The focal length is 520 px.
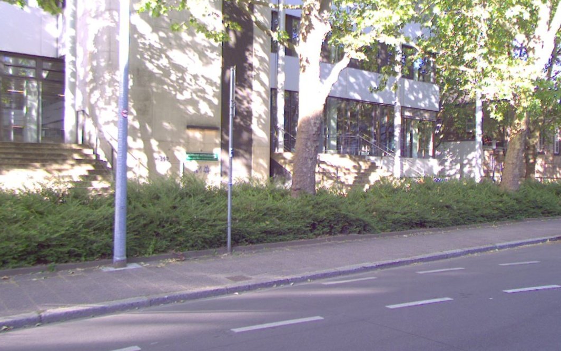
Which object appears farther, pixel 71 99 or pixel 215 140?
pixel 215 140

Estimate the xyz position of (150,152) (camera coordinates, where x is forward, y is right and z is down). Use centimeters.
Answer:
(1708, -419, -73)

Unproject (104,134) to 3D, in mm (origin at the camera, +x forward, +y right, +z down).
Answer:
(15109, -5021, -1138)

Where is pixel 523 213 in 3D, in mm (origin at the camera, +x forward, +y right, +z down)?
(15832, 7499, 1140)

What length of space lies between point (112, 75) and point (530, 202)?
13.7 metres

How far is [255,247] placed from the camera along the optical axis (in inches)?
386

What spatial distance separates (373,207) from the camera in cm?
1279

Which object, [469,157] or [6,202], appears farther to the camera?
[469,157]

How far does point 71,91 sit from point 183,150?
12.7ft

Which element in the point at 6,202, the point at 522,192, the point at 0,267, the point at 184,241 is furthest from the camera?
the point at 522,192

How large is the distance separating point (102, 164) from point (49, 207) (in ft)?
23.1

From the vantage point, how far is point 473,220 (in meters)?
14.3

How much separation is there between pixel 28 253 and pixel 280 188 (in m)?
6.18

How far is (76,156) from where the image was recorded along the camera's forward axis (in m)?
15.7

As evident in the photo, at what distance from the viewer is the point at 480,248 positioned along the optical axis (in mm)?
10895

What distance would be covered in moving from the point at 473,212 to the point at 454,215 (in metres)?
0.99

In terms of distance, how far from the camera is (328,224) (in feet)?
36.5

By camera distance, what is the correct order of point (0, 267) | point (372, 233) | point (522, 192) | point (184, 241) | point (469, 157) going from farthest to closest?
point (469, 157) > point (522, 192) > point (372, 233) > point (184, 241) > point (0, 267)

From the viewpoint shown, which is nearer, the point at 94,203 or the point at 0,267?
the point at 0,267

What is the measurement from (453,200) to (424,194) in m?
0.81

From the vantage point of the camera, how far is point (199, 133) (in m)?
18.2

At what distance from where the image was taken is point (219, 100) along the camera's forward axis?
18556 millimetres

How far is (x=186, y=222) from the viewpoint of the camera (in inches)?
370
